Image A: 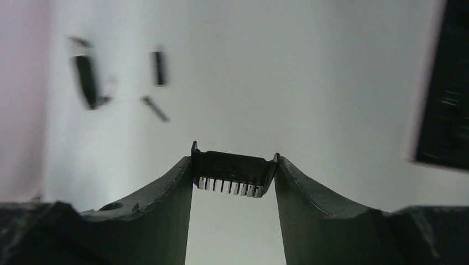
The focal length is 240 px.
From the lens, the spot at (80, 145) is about 59 cm away.
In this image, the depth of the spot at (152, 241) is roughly 7 cm.
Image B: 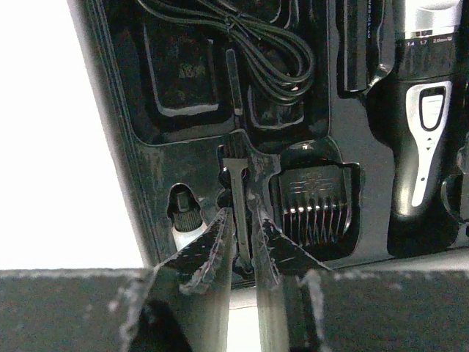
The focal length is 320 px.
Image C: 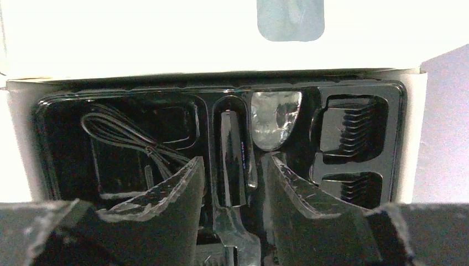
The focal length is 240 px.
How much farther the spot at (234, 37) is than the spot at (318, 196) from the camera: 6 cm.
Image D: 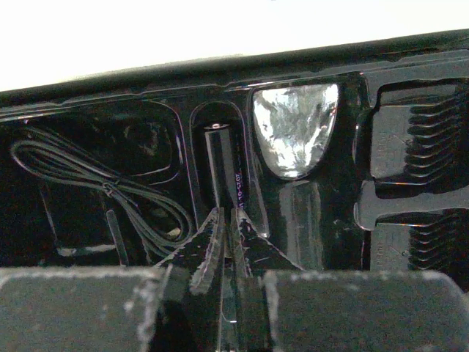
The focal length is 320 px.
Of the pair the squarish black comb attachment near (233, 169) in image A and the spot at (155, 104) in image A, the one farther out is the spot at (155, 104) in image A.
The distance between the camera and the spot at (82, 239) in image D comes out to 19 cm.
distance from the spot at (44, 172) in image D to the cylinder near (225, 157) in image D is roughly 10 cm
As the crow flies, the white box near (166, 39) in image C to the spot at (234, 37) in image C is 4 cm.
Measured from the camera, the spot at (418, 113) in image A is 23 cm away.
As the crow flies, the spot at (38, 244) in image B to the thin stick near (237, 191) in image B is 16 cm.
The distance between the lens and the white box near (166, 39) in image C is 14 cm.
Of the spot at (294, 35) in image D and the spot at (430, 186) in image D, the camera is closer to the spot at (294, 35) in image D.
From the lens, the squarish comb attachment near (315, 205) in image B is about 19 cm away.
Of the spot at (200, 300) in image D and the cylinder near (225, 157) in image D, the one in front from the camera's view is the spot at (200, 300) in image D.
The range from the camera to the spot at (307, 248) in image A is 8 cm.
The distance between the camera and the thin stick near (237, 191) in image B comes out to 17 cm.
